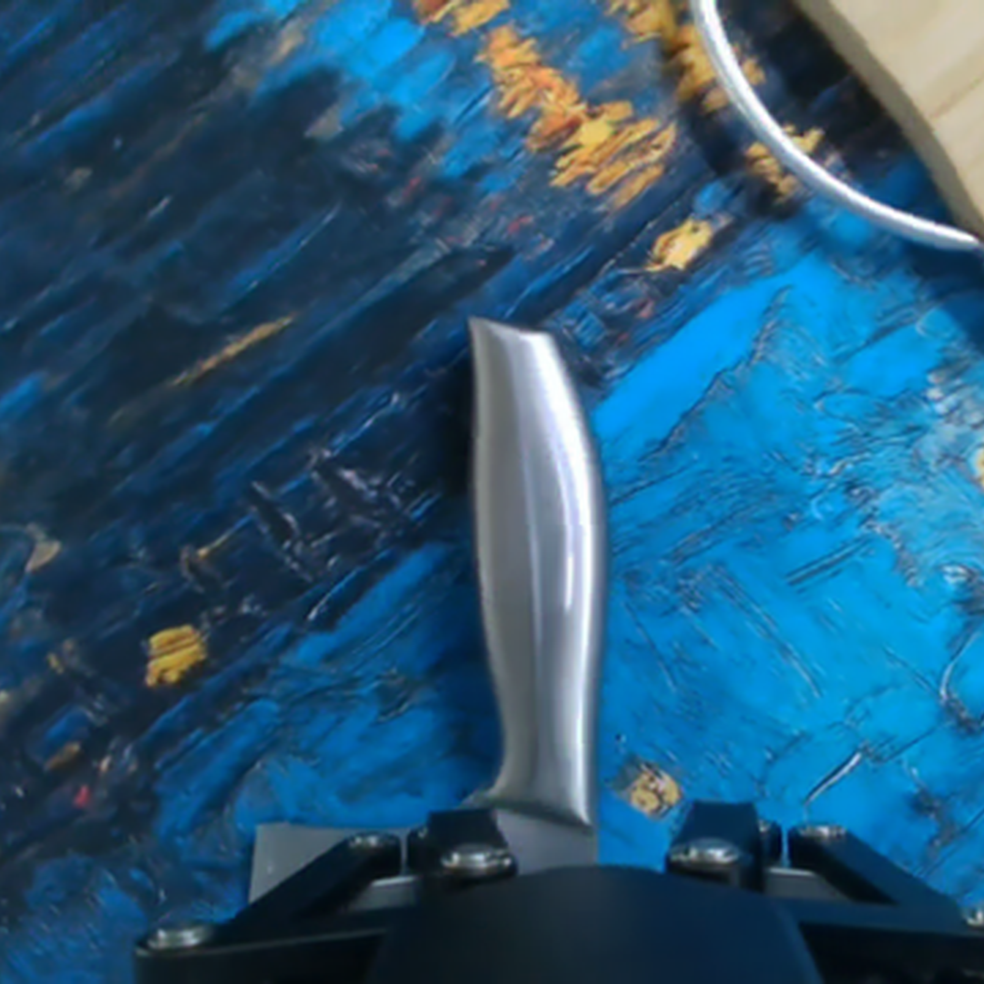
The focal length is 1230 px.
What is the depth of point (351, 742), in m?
0.297
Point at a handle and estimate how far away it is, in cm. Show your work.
Location: (539, 561)
Edges: (538, 332), (538, 813)
Size in pixels = 813 − 332 = 481 px
Actual size ≈ 11.1 cm
Depth = focal length × actual size ÷ size in pixels = 1230 × 11.1 ÷ 481 = 28.4 cm
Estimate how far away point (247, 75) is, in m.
0.298
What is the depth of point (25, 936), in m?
0.291
